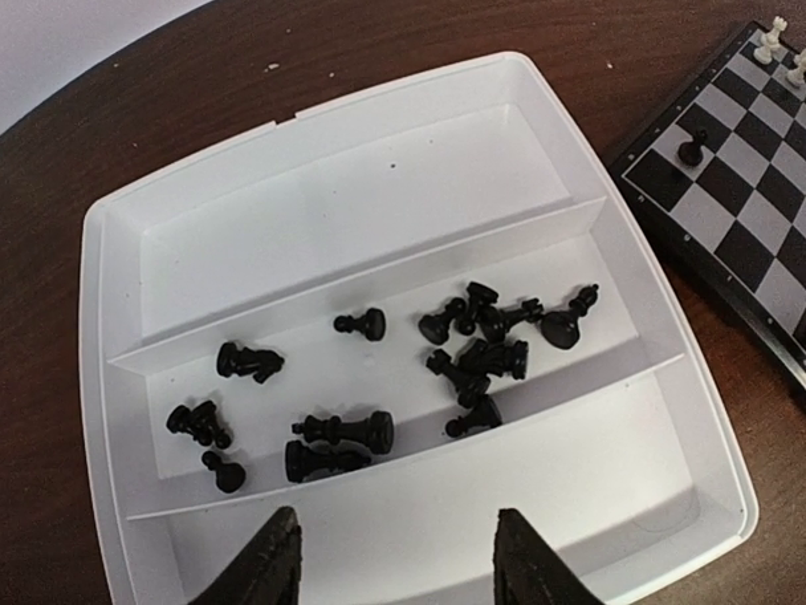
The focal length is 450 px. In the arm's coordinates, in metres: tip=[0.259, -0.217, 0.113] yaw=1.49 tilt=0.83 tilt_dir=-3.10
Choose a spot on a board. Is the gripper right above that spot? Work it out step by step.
Board: pixel (728, 216)
Where the gripper would land: (425, 505)
Gap right in the picture ≈ 0.172 m
Gap up in the picture ≈ 0.130 m
Picture right, in the arm's axes = (cos(yaw), sin(yaw)) = (cos(1.49), sin(1.49)) = (0.081, 0.997)
Picture up, in the arm's axes = (-sin(yaw), cos(yaw)) = (-0.997, 0.081)
Move = gap right × picture right + gap up × picture up = 0.172 × (0.081, 0.997) + 0.130 × (-0.997, 0.081) = (-0.116, 0.182) m
Target = tip + move = (0.259, -0.217) + (-0.116, 0.182) = (0.143, -0.035) m
Length of the move = √((-0.116)² + 0.182²) = 0.216 m
Lined up (within 0.02 m)? 0.216 ≥ 0.02, so no
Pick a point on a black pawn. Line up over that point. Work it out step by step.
Black pawn: pixel (230, 472)
Where the gripper would land: (425, 505)
Gap right in the picture ≈ -0.091 m
Gap up in the picture ≈ 0.011 m
Picture right, in the arm's axes = (cos(yaw), sin(yaw)) = (cos(1.49), sin(1.49)) = (0.081, 0.997)
Picture up, in the arm's axes = (-sin(yaw), cos(yaw)) = (-0.997, 0.081)
Move = gap right × picture right + gap up × picture up = -0.091 × (0.081, 0.997) + 0.011 × (-0.997, 0.081) = (-0.018, -0.090) m
Target = tip + move = (0.259, -0.217) + (-0.018, -0.090) = (0.241, -0.307) m
Length of the move = √((-0.018)² + (-0.090)²) = 0.092 m
Lined up already (within 0.02 m)? 0.092 ≥ 0.02, so no
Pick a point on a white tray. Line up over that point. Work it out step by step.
White tray: pixel (418, 186)
Where the gripper would land: (425, 505)
Gap right in the picture ≈ -0.001 m
Gap up in the picture ≈ 0.164 m
Picture right, in the arm's axes = (cos(yaw), sin(yaw)) = (cos(1.49), sin(1.49)) = (0.081, 0.997)
Picture up, in the arm's axes = (-sin(yaw), cos(yaw)) = (-0.997, 0.081)
Move = gap right × picture right + gap up × picture up = -0.001 × (0.081, 0.997) + 0.164 × (-0.997, 0.081) = (-0.164, 0.012) m
Target = tip + move = (0.259, -0.217) + (-0.164, 0.012) = (0.095, -0.205) m
Length of the move = √((-0.164)² + 0.012²) = 0.164 m
Lined up already (within 0.02 m)? 0.164 ≥ 0.02, so no
